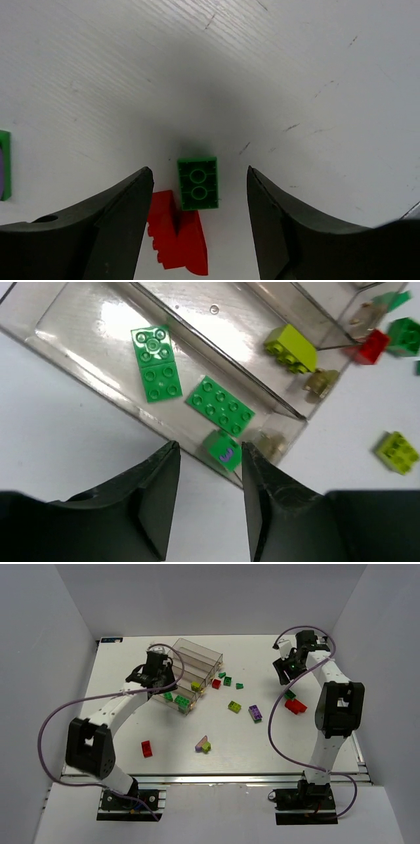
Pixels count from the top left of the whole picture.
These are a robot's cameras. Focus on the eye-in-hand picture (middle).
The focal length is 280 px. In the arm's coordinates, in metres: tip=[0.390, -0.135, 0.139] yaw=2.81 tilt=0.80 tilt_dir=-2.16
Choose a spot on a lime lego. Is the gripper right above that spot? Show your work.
Lime lego: pixel (289, 349)
Spot straight below the gripper: (181, 419)
Offset right in the image ~ 0.094 m
Offset up in the image ~ 0.065 m
Image right, in the arm's axes = (cos(yaw), sin(yaw)) = (cos(2.81), sin(2.81)) = (-0.946, 0.326)
Image up, in the arm's axes = (-sin(yaw), cos(yaw)) = (-0.326, -0.946)
Move = offset right * image right + offset up * image up = 0.094 * (-0.946, 0.326) + 0.065 * (-0.326, -0.946) = (-0.110, -0.031) m
Goal = tip + move = (0.390, -0.135) + (-0.110, -0.031) = (0.280, -0.166) m
Length of the move = sqrt((-0.110)**2 + (-0.031)**2) = 0.114 m
Lined up (within 0.02 m)? 0.114 >= 0.02, so no
